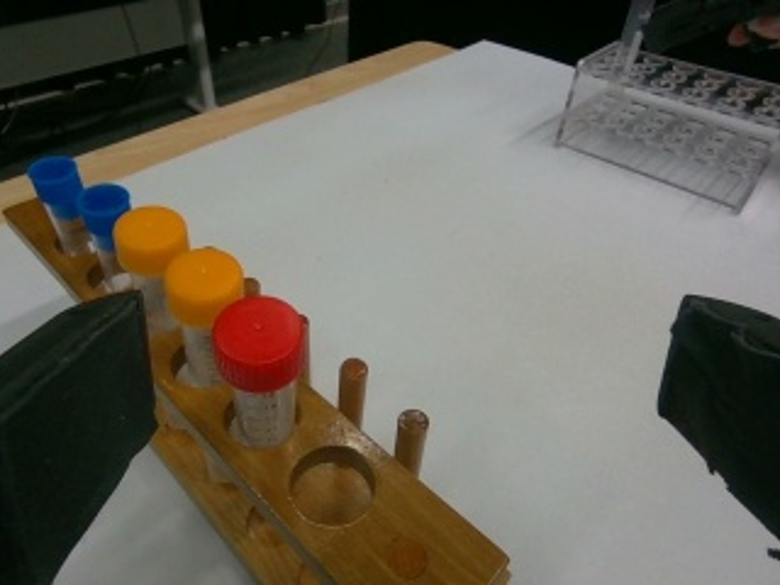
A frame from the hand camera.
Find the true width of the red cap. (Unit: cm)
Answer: For the red cap, the width is 1.8 cm.
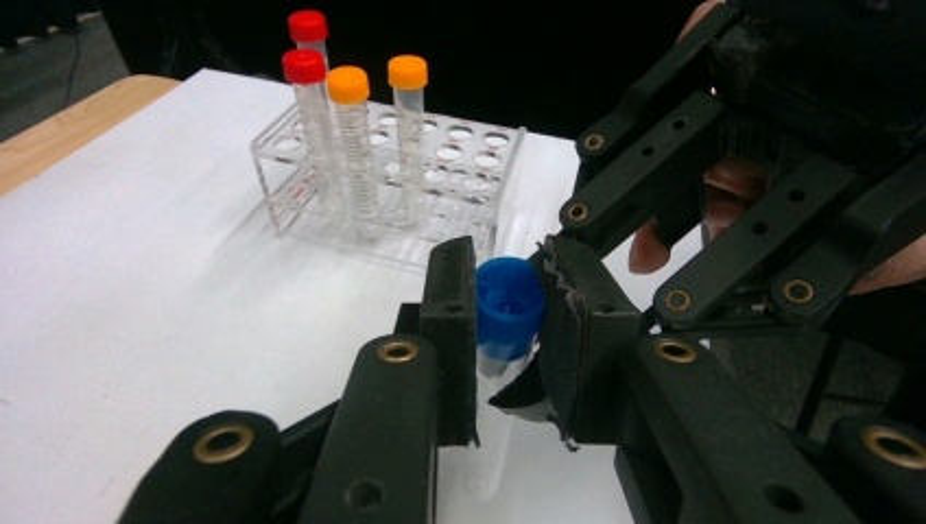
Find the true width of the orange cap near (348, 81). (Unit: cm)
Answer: For the orange cap near (348, 81), the width is 2.0 cm.
